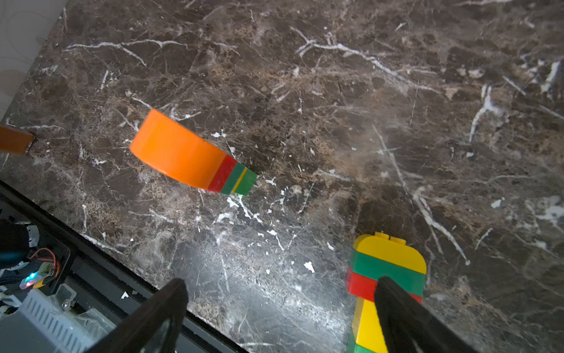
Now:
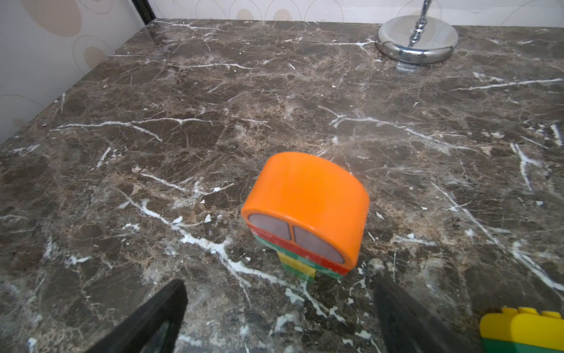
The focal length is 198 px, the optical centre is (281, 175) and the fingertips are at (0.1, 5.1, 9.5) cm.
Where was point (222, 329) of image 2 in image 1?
[185, 215]
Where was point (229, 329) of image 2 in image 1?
[189, 216]
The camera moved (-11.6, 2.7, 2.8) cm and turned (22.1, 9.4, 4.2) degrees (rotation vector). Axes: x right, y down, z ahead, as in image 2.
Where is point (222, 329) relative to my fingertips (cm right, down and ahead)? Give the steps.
In image 1: (185, 215)
Lens distortion: small
Without the rotation = (185, 215) rotated by (-22.1, -9.4, -4.2) degrees = (123, 329)
Disparity in x = 123 − 222 = -99 px
Pixels from centre = 123 − 281 = -158 px
Depth = (focal length × move right − pixels from centre × move ahead) / disparity = (198 × (-11.6) − (-158) × 2.8) / (-99) = (-2296.8 − (-442.4)) / (-99) = -1854.4 / (-99) = 18.7 cm
Right of the camera ≈ -5.6 cm
Down from the camera ≈ 13.5 cm
From the fingertips = (right, down, depth) − fingertips = (-5.6, 13.5, 18.7) − (0.1, 5.1, 9.5) = (-5.7, 8.4, 9.2) cm
Is that point where the fingertips would close? no
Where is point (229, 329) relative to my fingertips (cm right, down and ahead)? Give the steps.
In image 1: (189, 216)
Lens distortion: small
Without the rotation = (189, 216) rotated by (-22.1, -9.4, -4.2) degrees = (129, 329)
Disparity in x = 129 − 229 = -100 px
Pixels from centre = 129 − 281 = -152 px
Depth = (focal length × move right − pixels from centre × move ahead) / disparity = (198 × (-11.6) − (-152) × 2.8) / (-100) = (-2296.8 − (-425.6)) / (-100) = -1871.2 / (-100) = 18.7 cm
Right of the camera ≈ -4.9 cm
Down from the camera ≈ 13.6 cm
From the fingertips = (right, down, depth) − fingertips = (-4.9, 13.6, 18.7) − (0.1, 5.1, 9.5) = (-5.0, 8.5, 9.2) cm
Is that point where the fingertips would close? no
